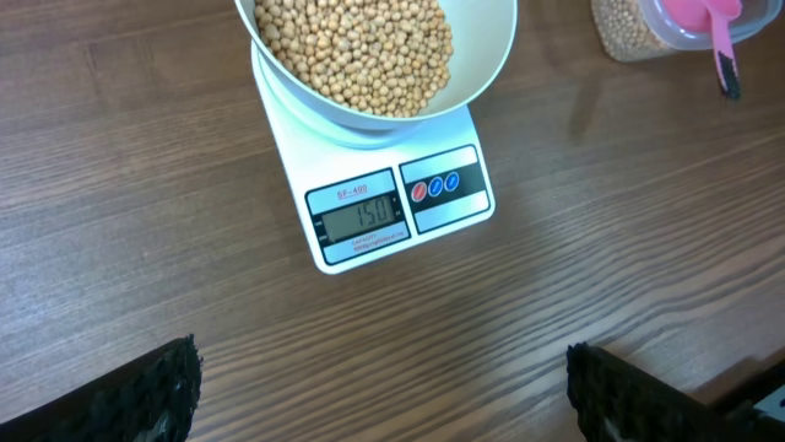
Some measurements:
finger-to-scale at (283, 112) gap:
8.8 inches
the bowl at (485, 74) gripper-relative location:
2.2 inches to the right, 1.8 inches up, 7.4 inches forward
